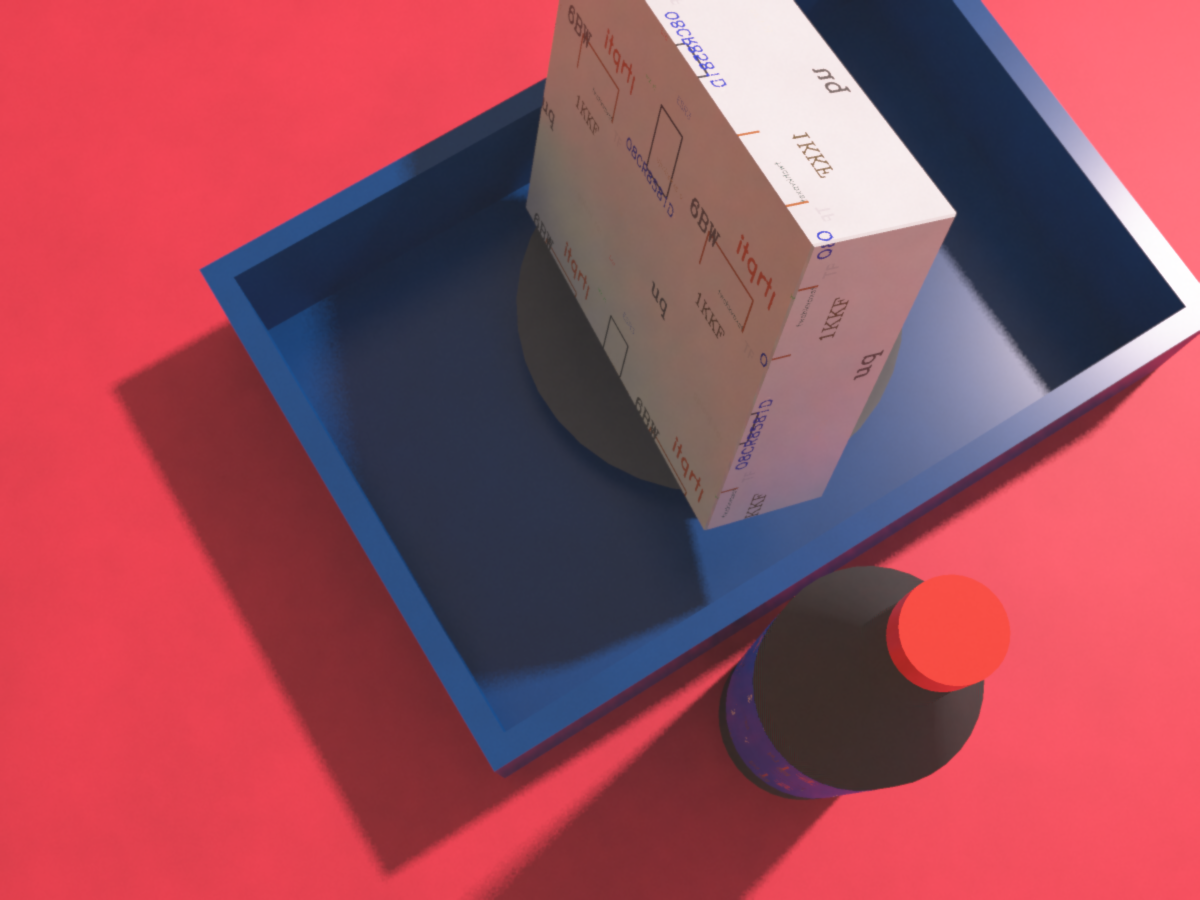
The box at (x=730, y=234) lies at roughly 0.53 m from the camera.
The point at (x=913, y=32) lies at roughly 0.75 m from the camera.
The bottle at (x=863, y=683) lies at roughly 0.45 m from the camera.
